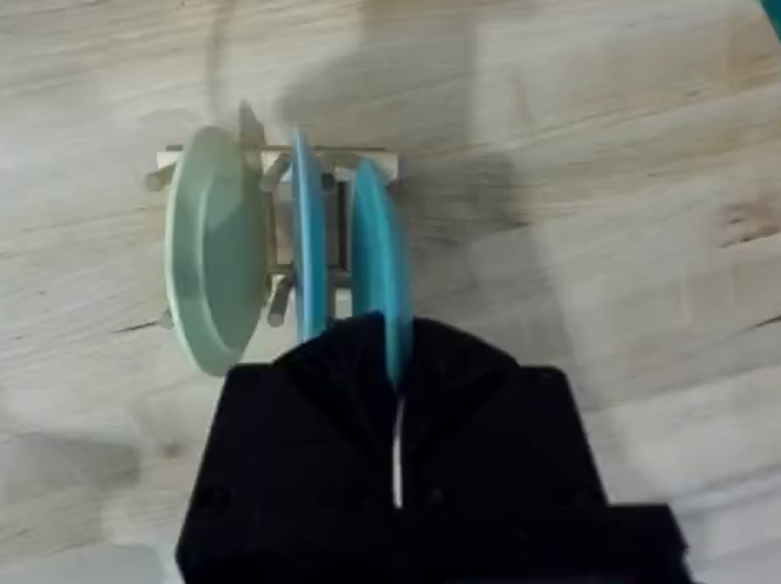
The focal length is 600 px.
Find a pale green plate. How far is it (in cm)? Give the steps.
Pixel: (215, 208)
Opposite edges: (216, 127), (216, 373)
Apparent size = 373 - 127 = 246 px
Actual size ≈ 10.9 cm
Distance from the camera = focal length × actual size / apparent size = 600 × 10.9 / 246 = 26.6 cm
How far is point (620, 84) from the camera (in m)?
0.338
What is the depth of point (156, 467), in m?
0.384
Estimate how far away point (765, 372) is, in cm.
40.3
